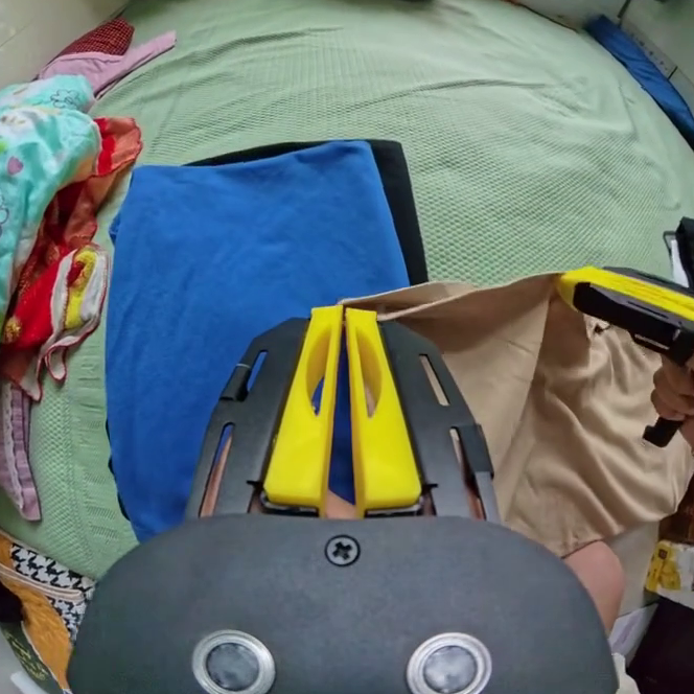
**Question:** Which of these two is further from the camera: pixel column 380, row 198, pixel column 483, row 93?
**Answer:** pixel column 483, row 93

**Question:** Quick one: depth of pixel column 443, row 461? (in centimetres) Number only.
**Answer:** 7.1

**Question:** Along the viewing direction, how far away is pixel column 426, row 100? (in centimetres) Number only.
**Answer:** 34.7

**Question:** Camera-to-pixel column 300, row 194 range? (in centimetres) Number only.
**Answer:** 24.4

**Question:** how far pixel column 146, row 238 from pixel column 443, row 461
(in centimetres) Number only.
**Answer:** 24.5

**Question:** Is the gap between the camera and pixel column 288, row 182 smaller than 10 cm?
**Answer:** no

